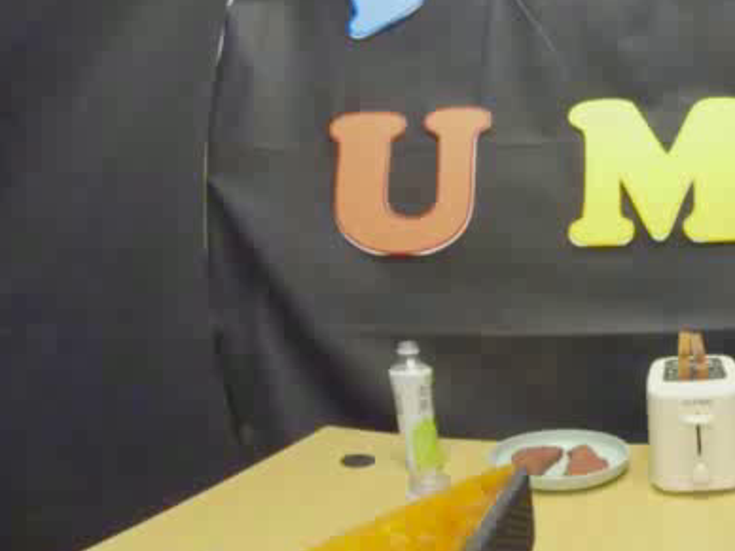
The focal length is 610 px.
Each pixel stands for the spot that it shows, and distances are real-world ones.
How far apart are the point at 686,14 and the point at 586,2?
0.200 meters

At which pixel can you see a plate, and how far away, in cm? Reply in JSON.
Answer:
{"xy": [555, 474], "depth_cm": 75.5}

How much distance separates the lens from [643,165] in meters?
0.962

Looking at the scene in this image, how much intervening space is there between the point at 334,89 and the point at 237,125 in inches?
8.77

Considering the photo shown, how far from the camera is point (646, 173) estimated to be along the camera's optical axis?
95.9 cm

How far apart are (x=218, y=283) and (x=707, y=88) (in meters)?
1.040

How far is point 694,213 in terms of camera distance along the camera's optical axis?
91.6cm

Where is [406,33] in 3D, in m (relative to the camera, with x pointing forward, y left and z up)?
(1.167, -0.038, 0.549)

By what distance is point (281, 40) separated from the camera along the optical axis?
1237mm

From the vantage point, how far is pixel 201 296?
1209 millimetres

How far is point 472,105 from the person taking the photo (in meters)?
1.101

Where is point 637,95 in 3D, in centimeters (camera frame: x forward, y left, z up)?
(97.5, -46.6, 37.7)

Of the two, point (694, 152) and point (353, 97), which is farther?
point (353, 97)

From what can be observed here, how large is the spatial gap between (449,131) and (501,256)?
287 millimetres

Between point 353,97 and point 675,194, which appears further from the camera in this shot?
point 353,97

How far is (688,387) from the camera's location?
630mm

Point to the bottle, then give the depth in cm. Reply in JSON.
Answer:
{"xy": [419, 419], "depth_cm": 84.8}

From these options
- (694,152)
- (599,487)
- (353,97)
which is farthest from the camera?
(353,97)

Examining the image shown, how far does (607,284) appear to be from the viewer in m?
0.970
